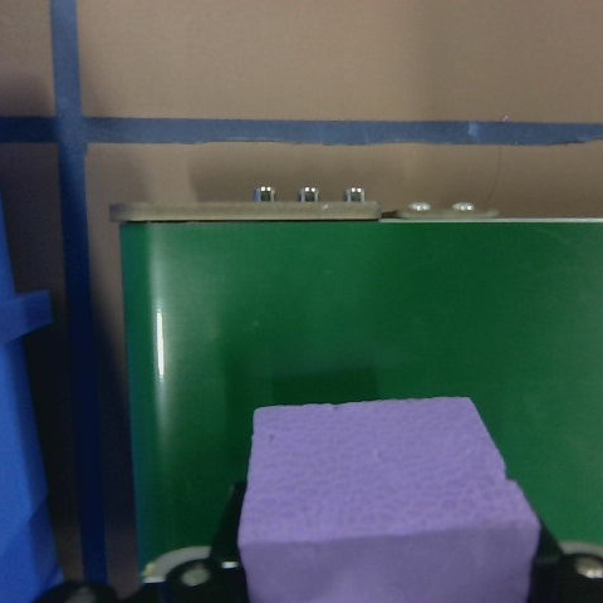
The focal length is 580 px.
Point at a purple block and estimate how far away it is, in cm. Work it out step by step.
Position in the image: (383, 501)
Edge pixels: (245, 500), (525, 500)
Apparent span = 525 − 245 = 280 px
True span ≈ 5.8 cm
Distance from the camera = focal length × true span ÷ apparent span = 580 × 5.8 ÷ 280 = 12.0 cm
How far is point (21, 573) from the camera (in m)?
0.209
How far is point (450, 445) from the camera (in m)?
0.137
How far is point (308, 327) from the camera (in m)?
0.181
